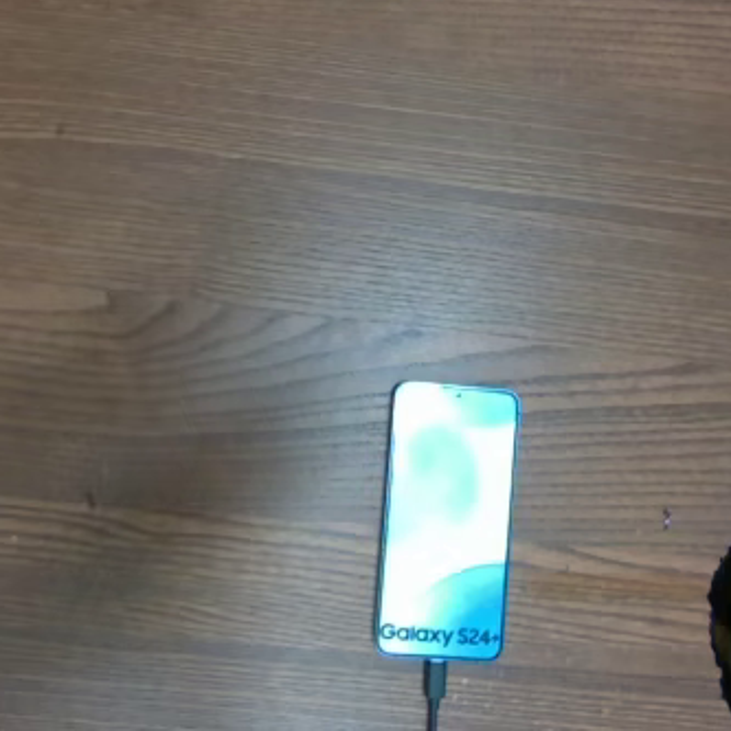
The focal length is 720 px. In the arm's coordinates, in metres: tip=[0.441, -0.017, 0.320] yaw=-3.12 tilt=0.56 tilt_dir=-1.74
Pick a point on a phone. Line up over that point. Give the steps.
Phone: pixel (455, 424)
Where the gripper would land: (253, 446)
Error right in the image ≈ 0.118 m
Error up in the image ≈ 0.013 m
Image right, in the arm's axes = (cos(yaw), sin(yaw)) = (cos(-3.12), sin(-3.12)) = (-1.000, -0.022)
Image up, in the arm's axes = (-sin(yaw), cos(yaw)) = (0.022, -1.000)
Move = error right × image right + error up × image up = 0.118 × (-1.000, -0.022) + 0.013 × (0.022, -1.000) = (-0.118, -0.016) m
Target = tip + move = (0.441, -0.017) + (-0.118, -0.016) = (0.323, -0.033) m
Length of the move = √((-0.118)² + (-0.016)²) = 0.119 m
Lined up to begin with (within 0.02 m)? 0.119 ≥ 0.02, so no
